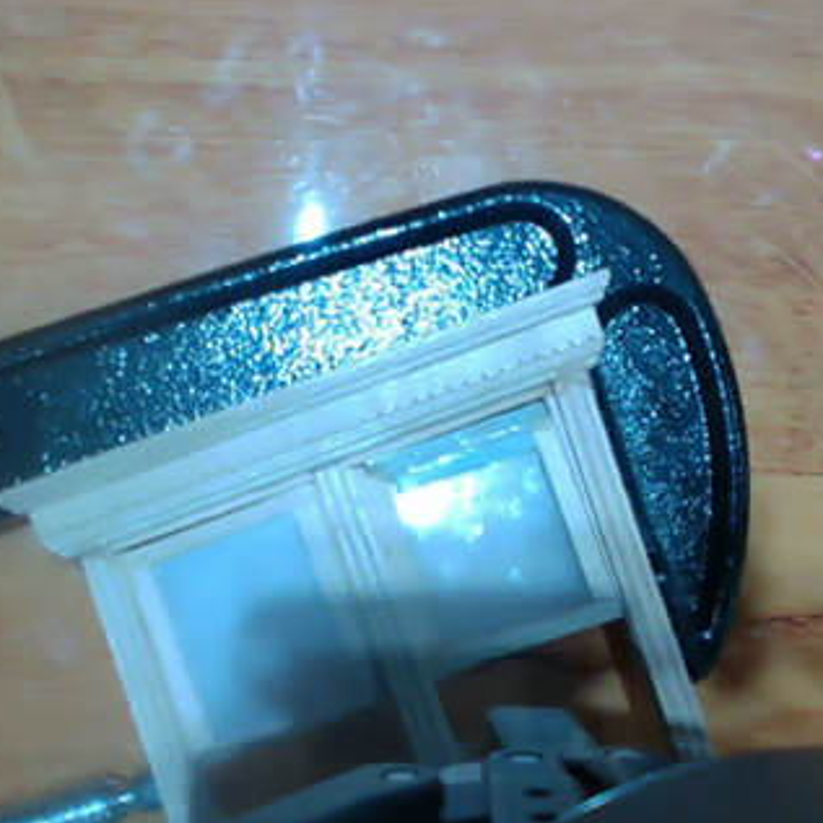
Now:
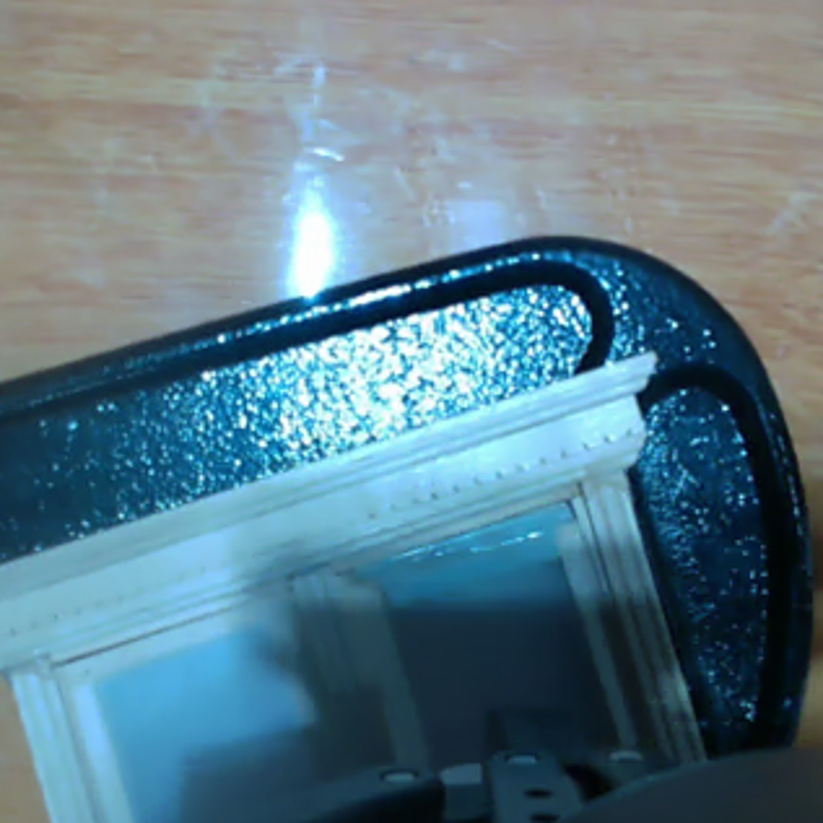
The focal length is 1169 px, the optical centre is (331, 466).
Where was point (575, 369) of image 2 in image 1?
[544, 289]
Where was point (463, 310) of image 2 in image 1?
[449, 245]
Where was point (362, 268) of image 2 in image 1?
[361, 215]
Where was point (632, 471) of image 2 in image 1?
[594, 372]
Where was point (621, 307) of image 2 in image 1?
[581, 237]
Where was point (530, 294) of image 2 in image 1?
[505, 230]
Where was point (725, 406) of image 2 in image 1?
[671, 318]
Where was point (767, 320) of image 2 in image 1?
[704, 249]
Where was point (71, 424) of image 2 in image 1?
[122, 353]
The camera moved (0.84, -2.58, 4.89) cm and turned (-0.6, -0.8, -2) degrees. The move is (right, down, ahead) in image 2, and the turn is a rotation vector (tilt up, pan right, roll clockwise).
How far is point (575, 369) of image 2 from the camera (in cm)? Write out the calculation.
In image 1: (544, 289)
Lens distortion: small
Corrected for the turn = (544, 289) rotated by (0.6, 0.8, 2) degrees = (568, 284)
Disparity in y = 284 − 369 = -85 px
Pixels from centre = 284 − 466 = -182 px
Depth = (focal length × move down − pixels from centre × move ahead) / disparity = (1169 × (-2.58) − (-182) × 4.89) / (-85) = (-3016.02 − (-889.98)) / (-85) = -2126.04 / (-85) = 25.0 cm
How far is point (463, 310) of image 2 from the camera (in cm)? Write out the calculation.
In image 1: (449, 245)
Lens distortion: small
Corrected for the turn = (449, 245) rotated by (0.6, 0.8, 2) degrees = (474, 237)
Disparity in y = 237 − 310 = -73 px
Pixels from centre = 237 − 466 = -229 px
Depth = (focal length × move down − pixels from centre × move ahead) / disparity = (1169 × (-2.58) − (-229) × 4.89) / (-73) = (-3016.02 − (-1119.81)) / (-73) = -1896.21 / (-73) = 26.0 cm
